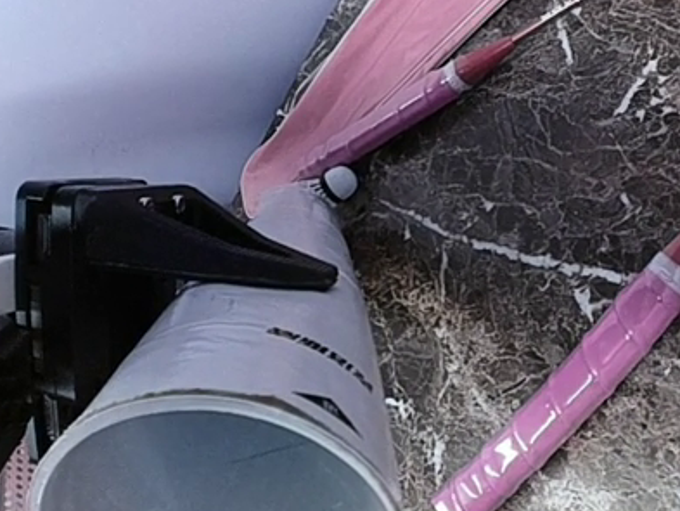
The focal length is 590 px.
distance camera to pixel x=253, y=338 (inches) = 5
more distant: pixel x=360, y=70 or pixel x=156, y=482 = pixel x=360, y=70
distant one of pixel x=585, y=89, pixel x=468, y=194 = pixel x=468, y=194
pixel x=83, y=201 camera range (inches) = 6
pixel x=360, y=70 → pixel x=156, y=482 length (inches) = 18
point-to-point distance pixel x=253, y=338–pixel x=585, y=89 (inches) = 11
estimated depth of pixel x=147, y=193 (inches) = 7
